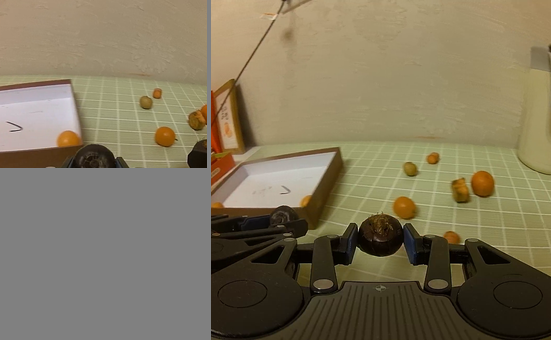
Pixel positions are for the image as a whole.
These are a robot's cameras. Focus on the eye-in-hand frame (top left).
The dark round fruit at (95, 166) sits 5.0 inches from the camera.
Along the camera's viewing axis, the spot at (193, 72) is 20.9 inches out.
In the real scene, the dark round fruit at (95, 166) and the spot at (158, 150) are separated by 6.6 inches, point to point.
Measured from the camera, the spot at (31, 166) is 7.8 inches away.
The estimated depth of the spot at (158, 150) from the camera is 10.2 inches.
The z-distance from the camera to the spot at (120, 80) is 19.8 inches.
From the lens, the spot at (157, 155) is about 9.9 inches away.
